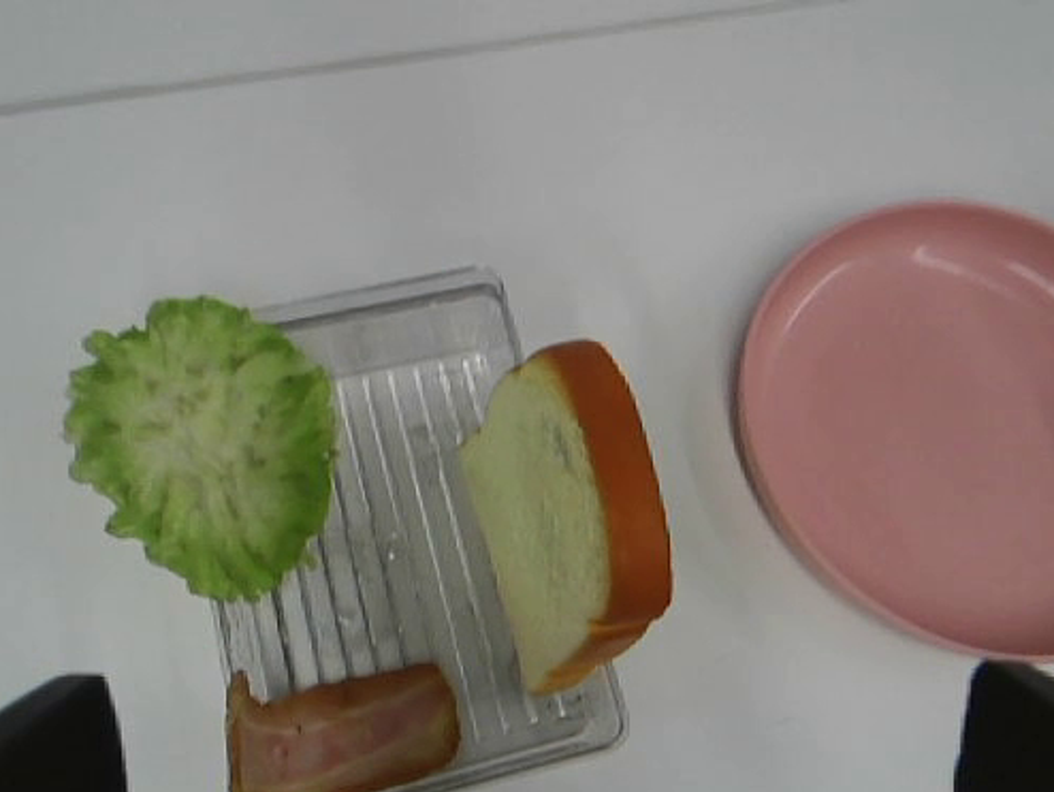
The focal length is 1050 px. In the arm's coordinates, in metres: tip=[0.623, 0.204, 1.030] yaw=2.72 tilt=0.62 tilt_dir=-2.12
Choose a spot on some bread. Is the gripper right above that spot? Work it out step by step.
Bread: pixel (560, 479)
Spot straight below the gripper: (449, 738)
Error right in the image ≈ 0.028 m
Error up in the image ≈ 0.079 m
Image right, in the arm's axes = (cos(yaw), sin(yaw)) = (cos(2.72), sin(2.72)) = (-0.912, 0.409)
Image up, in the arm's axes = (-sin(yaw), cos(yaw)) = (-0.409, -0.912)
Move = error right × image right + error up × image up = 0.028 × (-0.912, 0.409) + 0.079 × (-0.409, -0.912) = (-0.058, -0.061) m
New position = tip + move = (0.623, 0.204) + (-0.058, -0.061) = (0.565, 0.143) m
Distance to move = √((-0.058)² + (-0.061)²) = 0.084 m
Lined up (within 0.02 m)? 0.084 ≥ 0.02, so no
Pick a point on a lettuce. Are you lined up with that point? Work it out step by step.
Lettuce: pixel (199, 421)
Spot straight below the gripper: (449, 738)
Error right in the image ≈ -0.097 m
Error up in the image ≈ 0.112 m
Image right, in the arm's axes = (cos(yaw), sin(yaw)) = (cos(2.72), sin(2.72)) = (-0.912, 0.409)
Image up, in the arm's axes = (-sin(yaw), cos(yaw)) = (-0.409, -0.912)
Move = error right × image right + error up × image up = -0.097 × (-0.912, 0.409) + 0.112 × (-0.409, -0.912) = (0.043, -0.142) m
New position = tip + move = (0.623, 0.204) + (0.043, -0.142) = (0.666, 0.062) m
Distance to move = √(0.043² + (-0.142)²) = 0.148 m
Lined up (within 0.02 m)? 0.148 ≥ 0.02, so no
